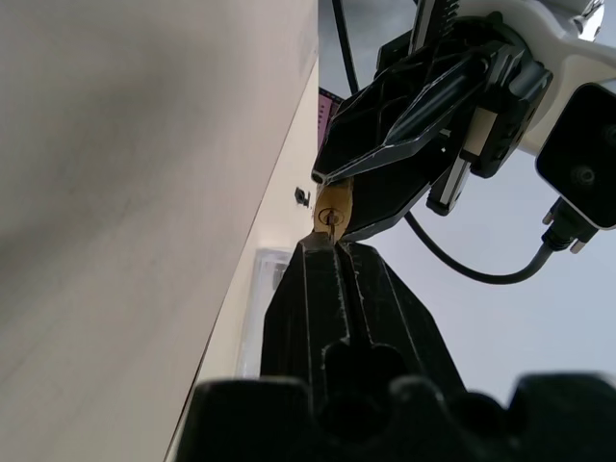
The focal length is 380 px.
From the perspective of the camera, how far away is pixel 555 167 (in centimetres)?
13.6

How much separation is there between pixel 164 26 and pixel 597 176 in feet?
0.622

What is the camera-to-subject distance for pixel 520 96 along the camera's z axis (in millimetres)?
110

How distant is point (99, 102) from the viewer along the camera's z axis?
0.148m

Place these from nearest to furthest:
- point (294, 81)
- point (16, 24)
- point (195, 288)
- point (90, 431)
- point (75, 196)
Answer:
1. point (16, 24)
2. point (75, 196)
3. point (90, 431)
4. point (195, 288)
5. point (294, 81)

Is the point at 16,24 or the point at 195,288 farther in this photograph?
the point at 195,288

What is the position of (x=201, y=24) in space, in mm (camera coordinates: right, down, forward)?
(-57, -116, 211)

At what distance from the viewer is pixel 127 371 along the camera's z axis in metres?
0.203

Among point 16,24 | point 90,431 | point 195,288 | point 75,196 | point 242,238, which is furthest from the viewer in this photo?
point 242,238

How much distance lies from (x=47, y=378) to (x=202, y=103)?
0.163 m

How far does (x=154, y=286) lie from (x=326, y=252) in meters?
0.162

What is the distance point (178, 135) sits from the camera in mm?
209

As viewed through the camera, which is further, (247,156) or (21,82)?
(247,156)

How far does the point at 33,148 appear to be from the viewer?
0.408 ft

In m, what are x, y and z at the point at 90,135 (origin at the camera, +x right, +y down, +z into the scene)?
(-0.083, -0.037, 0.147)

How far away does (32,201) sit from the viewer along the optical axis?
0.418 feet

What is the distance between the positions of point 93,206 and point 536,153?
178mm

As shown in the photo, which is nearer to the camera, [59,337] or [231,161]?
[59,337]

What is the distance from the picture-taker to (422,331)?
0.209 feet

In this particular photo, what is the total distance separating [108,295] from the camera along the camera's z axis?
176mm

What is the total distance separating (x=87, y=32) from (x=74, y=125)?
3.4cm

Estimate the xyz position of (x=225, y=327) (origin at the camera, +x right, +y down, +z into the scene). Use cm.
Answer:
(-7.3, 9.2, 35.8)

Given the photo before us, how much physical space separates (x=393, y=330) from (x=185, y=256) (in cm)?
20.5
